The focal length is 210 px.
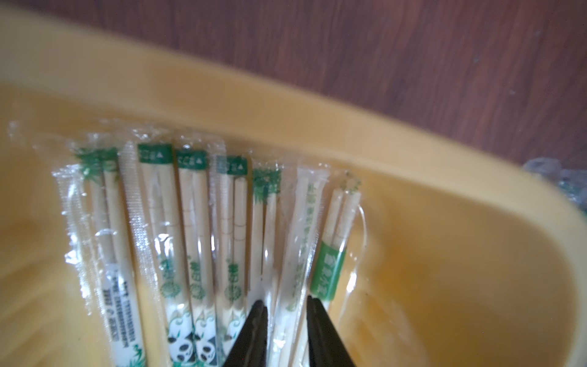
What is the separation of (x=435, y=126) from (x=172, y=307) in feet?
0.465

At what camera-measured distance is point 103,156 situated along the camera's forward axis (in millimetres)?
76

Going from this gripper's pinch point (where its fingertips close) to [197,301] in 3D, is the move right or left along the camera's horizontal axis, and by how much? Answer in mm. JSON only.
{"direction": "left", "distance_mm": 43}

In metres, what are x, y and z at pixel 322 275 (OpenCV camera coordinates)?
(0.015, 0.039, 0.096)

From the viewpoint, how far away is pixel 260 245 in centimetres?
8.9

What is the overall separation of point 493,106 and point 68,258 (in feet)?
0.631

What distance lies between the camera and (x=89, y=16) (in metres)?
0.066

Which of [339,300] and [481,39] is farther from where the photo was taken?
[339,300]

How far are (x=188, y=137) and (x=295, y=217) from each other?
0.051 metres

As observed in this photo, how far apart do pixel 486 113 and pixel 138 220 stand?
0.512 ft

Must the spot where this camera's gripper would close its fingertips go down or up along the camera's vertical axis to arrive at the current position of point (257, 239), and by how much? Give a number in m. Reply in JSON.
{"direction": "up", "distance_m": 0.028}

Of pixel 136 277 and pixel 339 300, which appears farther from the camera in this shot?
pixel 339 300

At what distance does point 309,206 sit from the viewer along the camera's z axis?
0.284 feet

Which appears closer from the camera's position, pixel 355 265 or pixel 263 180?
pixel 263 180

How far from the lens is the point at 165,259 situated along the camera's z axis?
8.8cm

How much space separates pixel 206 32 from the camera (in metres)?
0.071

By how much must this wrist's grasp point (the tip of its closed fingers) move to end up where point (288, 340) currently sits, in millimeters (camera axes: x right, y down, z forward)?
(-1, 24, 9)

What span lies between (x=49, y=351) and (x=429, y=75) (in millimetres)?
202

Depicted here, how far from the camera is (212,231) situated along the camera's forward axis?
0.288 feet

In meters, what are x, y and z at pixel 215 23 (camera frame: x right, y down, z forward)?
(-0.026, -0.052, 0.071)

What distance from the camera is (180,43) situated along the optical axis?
0.071 m

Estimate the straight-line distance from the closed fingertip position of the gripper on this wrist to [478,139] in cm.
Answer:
11.2

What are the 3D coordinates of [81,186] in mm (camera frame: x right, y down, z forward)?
(-79, 0, 77)

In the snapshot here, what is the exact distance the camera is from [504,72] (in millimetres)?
88

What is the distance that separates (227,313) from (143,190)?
0.064 meters
